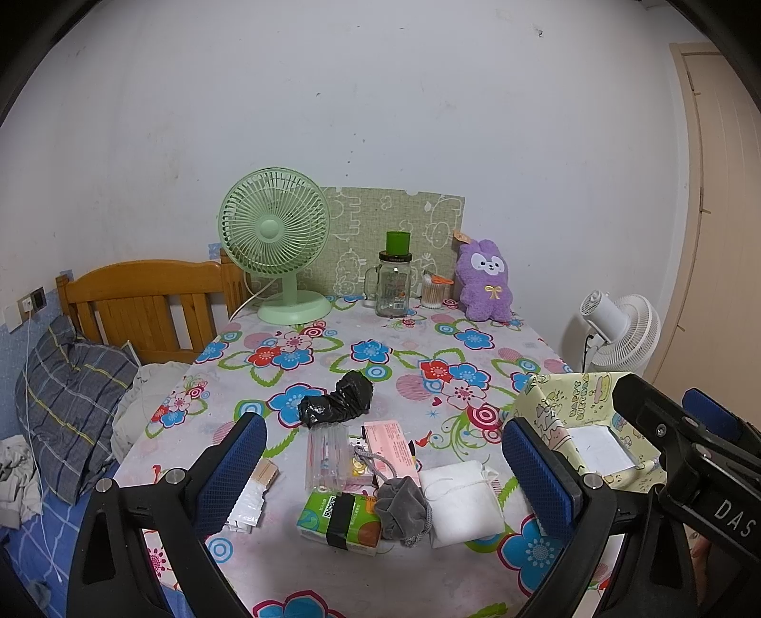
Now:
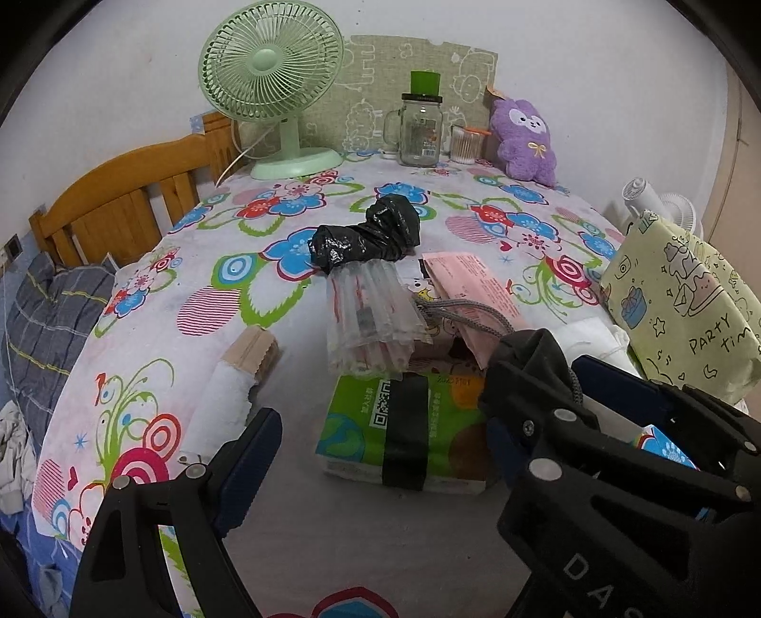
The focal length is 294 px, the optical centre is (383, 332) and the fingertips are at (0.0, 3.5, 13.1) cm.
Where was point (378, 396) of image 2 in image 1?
[328, 503]
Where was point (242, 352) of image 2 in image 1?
[259, 473]
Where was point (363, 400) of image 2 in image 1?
[321, 504]
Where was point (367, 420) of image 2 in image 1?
[321, 513]
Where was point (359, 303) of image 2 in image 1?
[323, 455]
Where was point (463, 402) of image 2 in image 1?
[370, 510]
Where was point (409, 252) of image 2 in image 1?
[363, 412]
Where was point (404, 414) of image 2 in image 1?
[339, 513]
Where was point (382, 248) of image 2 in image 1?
[343, 413]
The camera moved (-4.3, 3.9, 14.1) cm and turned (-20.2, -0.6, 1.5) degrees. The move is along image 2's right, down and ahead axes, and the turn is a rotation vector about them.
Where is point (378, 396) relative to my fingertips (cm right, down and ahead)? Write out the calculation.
In image 1: (328, 503)
Lens distortion: too large to triangulate
Depth ~ 12.3 cm
Right of the camera = (x - centre x) * depth / focal length = (378 - 383) * 12.3 / 294 = -0.2 cm
Down from the camera = (y - centre y) * depth / focal length = (396 - 332) * 12.3 / 294 = 2.7 cm
Offset = (right, down, depth) - fingertips = (-0.2, 2.7, 12.3) - (0.0, 3.5, 13.1) = (-0.2, -0.8, -0.8) cm
Would the fingertips close on that exact spot? yes
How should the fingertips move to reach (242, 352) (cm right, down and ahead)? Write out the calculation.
In image 1: (259, 473)
Lens distortion: too large to triangulate
Depth ~ 14.3 cm
Right of the camera ~ -7.5 cm
Down from the camera ~ 1.0 cm
Offset = (right, down, depth) - fingertips = (-7.5, 1.0, 14.3) - (0.0, 3.5, 13.1) = (-7.5, -2.5, 1.2) cm
Would the fingertips close on that exact spot? no
